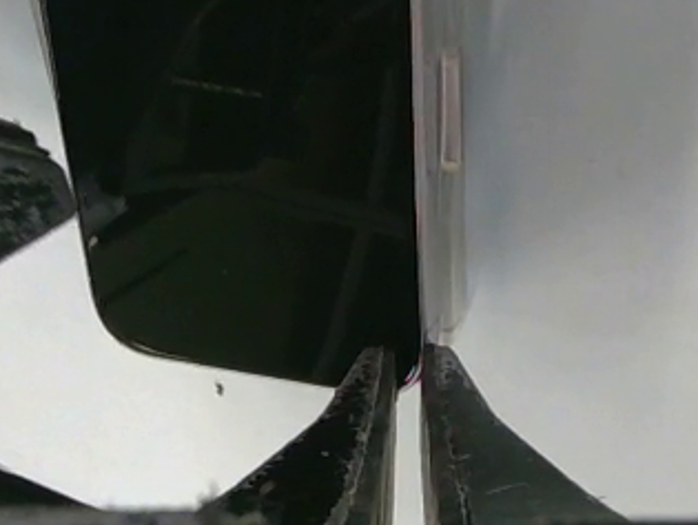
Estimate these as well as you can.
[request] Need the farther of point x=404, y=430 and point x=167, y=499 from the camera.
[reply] Point x=167, y=499.
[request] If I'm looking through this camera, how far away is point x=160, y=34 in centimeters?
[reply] About 15.1 cm.
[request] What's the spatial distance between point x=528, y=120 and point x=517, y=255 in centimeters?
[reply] About 2.5 cm.
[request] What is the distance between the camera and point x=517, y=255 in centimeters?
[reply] About 15.5 cm.
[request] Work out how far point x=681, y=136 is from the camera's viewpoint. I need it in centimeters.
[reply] About 13.5 cm.
